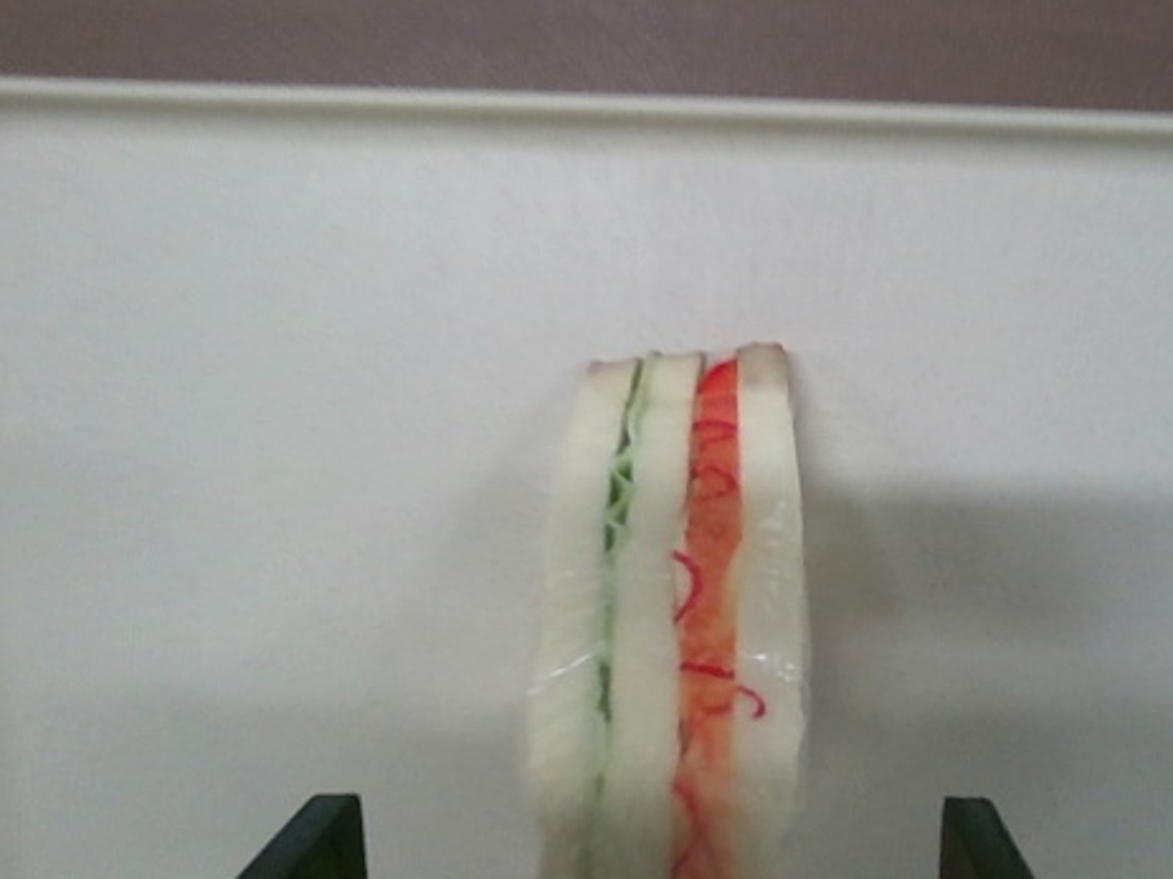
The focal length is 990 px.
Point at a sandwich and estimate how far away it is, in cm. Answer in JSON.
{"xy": [677, 687], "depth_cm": 16.6}
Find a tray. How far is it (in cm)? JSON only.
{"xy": [221, 383], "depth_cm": 23.2}
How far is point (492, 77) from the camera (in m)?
0.219
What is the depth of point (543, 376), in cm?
22.9
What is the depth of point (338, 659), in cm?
24.3
